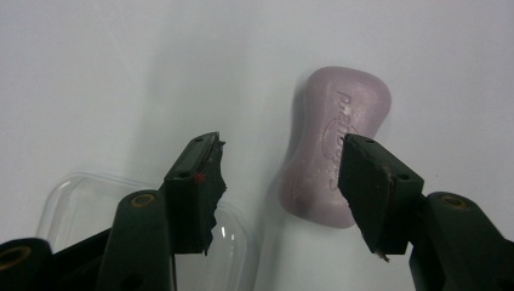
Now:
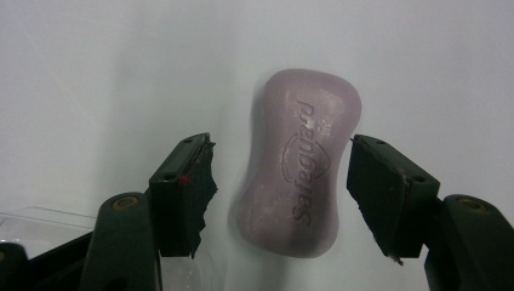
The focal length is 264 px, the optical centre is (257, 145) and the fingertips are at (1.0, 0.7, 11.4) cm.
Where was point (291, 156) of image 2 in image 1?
[329, 137]
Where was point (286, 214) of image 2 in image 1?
[324, 184]
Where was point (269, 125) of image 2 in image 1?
[312, 110]
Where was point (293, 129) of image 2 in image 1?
[333, 114]
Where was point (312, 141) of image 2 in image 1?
[348, 125]
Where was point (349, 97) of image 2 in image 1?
[381, 91]
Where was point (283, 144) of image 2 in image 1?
[323, 127]
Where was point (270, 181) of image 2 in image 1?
[311, 157]
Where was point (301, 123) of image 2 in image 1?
[339, 109]
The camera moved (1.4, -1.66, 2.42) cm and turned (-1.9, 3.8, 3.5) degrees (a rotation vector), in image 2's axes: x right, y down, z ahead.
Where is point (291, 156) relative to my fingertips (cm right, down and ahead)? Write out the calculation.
Same point in image 1: (329, 137)
Lens distortion: small
Without the rotation = (329, 137) rotated by (1.9, -3.8, -3.5) degrees = (310, 125)
Disparity in y = 125 - 156 = -31 px
Pixels from centre = 125 - 145 = -20 px
Depth = (focal length × move down - pixels from centre × move ahead) / disparity = (264 × (-1.66) - (-20) × 2.42) / (-31) = (-438.24 - (-48.4)) / (-31) = -389.84 / (-31) = 12.6 cm
Right of the camera = (x - centre x) × depth / focal length = (291 - 257) × 12.6 / 264 = 1.6 cm
Down from the camera = (y - centre y) × depth / focal length = (156 - 145) × 12.6 / 264 = 0.5 cm
Offset = (right, down, depth) - fingertips = (1.6, 0.5, 12.6) - (1.0, 0.7, 11.4) = (0.6, -0.2, 1.2) cm
Between the fingers? maybe
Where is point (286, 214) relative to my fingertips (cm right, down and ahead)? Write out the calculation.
Same point in image 1: (324, 184)
Lens distortion: small
Without the rotation = (324, 184) rotated by (1.9, -3.8, -3.5) degrees = (307, 171)
Disparity in y = 171 - 214 = -43 px
Pixels from centre = 171 - 145 = 26 px
Depth = (focal length × move down - pixels from centre × move ahead) / disparity = (264 × (-1.66) - 26 × 2.42) / (-43) = (-438.24 - 62.92) / (-43) = -501.16 / (-43) = 11.7 cm
Right of the camera = (x - centre x) × depth / focal length = (286 - 257) × 11.7 / 264 = 1.3 cm
Down from the camera = (y - centre y) × depth / focal length = (214 - 145) × 11.7 / 264 = 3.1 cm
Offset = (right, down, depth) - fingertips = (1.3, 3.1, 11.7) - (1.0, 0.7, 11.4) = (0.3, 2.4, 0.3) cm
Between the fingers? no
